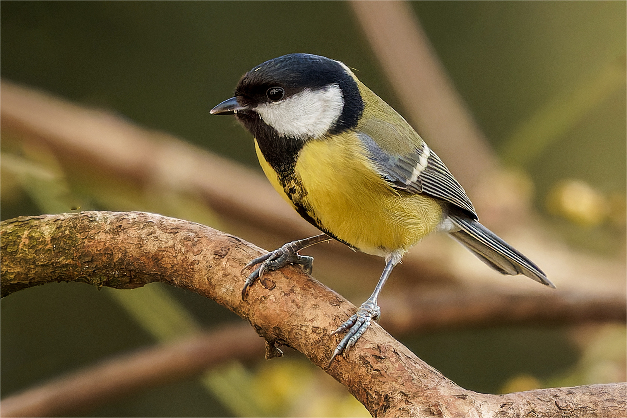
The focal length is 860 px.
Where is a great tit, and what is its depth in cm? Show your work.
Position in the image: (353, 174)
Edge pixels: (243, 76), (552, 284)
Size in pixels = sqrt((552 - 243)^2 + (284 - 76)^2) = 372 px
Real size: about 11.3 cm
Depth = focal length * real size / size in pixels = 860 * 11.3 / 372 = 26.1 cm
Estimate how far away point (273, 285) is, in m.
0.239
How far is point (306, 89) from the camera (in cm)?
25.9
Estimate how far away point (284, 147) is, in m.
0.256
